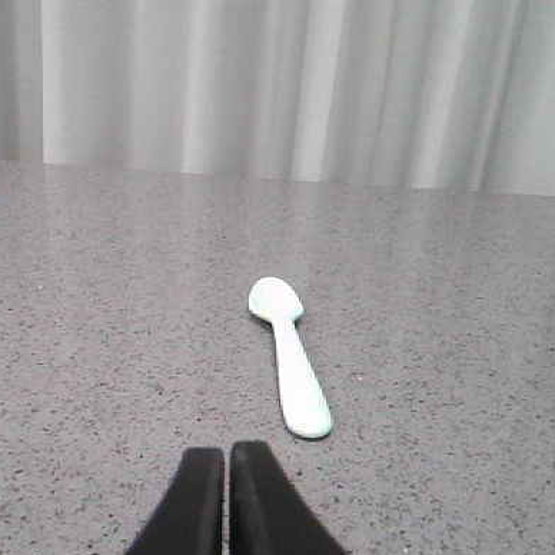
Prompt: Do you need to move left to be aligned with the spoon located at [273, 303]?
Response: No

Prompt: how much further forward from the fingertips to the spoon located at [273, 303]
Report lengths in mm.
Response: Approximately 302 mm.

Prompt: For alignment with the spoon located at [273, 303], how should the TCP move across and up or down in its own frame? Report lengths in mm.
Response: 38 mm right, 81 mm down.

